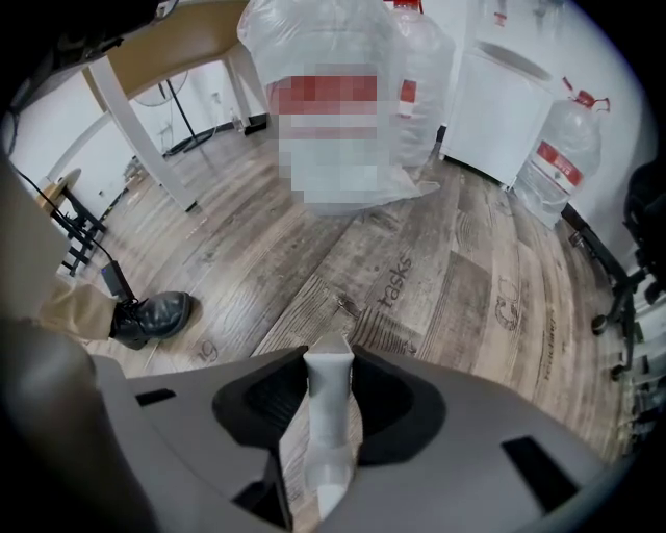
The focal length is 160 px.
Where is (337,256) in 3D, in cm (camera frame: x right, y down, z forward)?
(0.6, -2.4, 27.2)

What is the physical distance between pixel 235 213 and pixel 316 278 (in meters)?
0.29

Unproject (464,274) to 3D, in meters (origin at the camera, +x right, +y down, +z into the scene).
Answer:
(0.236, 0.007, 0.237)

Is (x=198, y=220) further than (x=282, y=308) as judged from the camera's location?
Yes

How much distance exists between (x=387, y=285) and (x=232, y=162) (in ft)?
2.60

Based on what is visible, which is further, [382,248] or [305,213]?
[305,213]

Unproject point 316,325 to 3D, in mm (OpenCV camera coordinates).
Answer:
(-26, 80, 221)

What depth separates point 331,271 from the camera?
0.851 feet

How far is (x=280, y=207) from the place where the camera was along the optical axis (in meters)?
0.34

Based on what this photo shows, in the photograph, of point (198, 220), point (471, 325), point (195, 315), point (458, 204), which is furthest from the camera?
point (198, 220)

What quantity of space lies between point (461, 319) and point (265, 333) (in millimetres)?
307

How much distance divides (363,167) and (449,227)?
21.9 cm

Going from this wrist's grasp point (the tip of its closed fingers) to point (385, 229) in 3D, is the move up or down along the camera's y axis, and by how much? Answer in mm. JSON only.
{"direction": "up", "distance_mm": 133}

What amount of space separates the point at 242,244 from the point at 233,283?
9.1 cm

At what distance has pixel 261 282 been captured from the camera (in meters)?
0.26

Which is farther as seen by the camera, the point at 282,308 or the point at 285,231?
the point at 285,231

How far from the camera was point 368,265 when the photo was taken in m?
0.26

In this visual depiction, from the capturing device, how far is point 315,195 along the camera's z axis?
31.0 cm

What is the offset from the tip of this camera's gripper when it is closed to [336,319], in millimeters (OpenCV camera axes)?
(10, 18, 117)

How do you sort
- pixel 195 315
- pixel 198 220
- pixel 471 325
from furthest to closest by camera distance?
pixel 198 220, pixel 195 315, pixel 471 325

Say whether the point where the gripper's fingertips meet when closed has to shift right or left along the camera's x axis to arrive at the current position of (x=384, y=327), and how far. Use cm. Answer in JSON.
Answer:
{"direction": "right", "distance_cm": 7.9}

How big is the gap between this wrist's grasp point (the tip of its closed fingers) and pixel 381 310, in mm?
140

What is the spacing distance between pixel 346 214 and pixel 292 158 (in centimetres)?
15.5

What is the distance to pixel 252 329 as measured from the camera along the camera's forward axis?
0.22 m

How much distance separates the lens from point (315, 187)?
296 mm

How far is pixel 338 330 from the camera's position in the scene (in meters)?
0.22

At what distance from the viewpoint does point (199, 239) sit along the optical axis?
32.1cm
